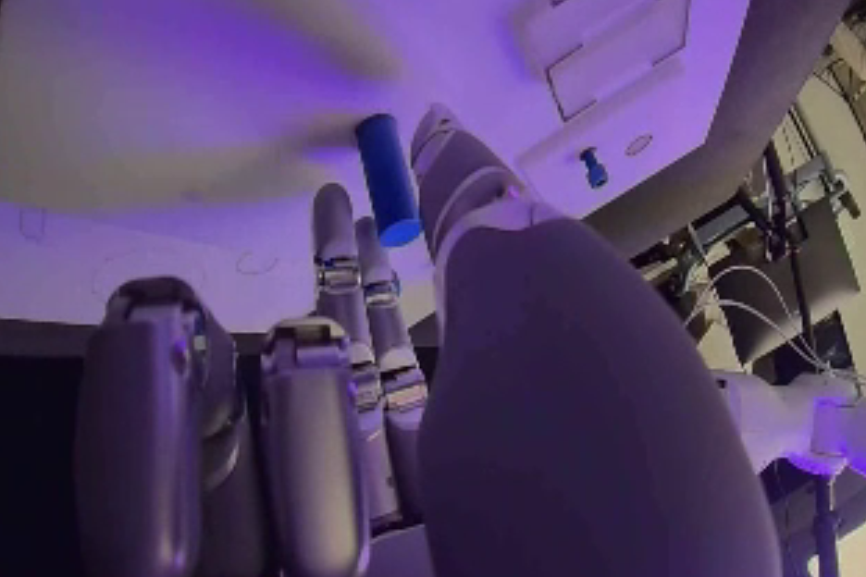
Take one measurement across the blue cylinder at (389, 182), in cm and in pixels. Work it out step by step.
Real size ≈ 4.5 cm
Edge pixels: (374, 118), (403, 242)
Apparent size = √((403 - 374)² + (242 - 118)²) = 127 px
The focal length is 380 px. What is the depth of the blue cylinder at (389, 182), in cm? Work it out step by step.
Distance = focal length · real size / apparent size = 380 · 4.5 / 127 = 13.5 cm
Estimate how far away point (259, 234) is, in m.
0.177
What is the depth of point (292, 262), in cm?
21.1
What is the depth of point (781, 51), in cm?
22.5
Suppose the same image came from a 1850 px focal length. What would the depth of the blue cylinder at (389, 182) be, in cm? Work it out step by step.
Distance = focal length · real size / apparent size = 1850 · 4.5 / 127 = 65.6 cm
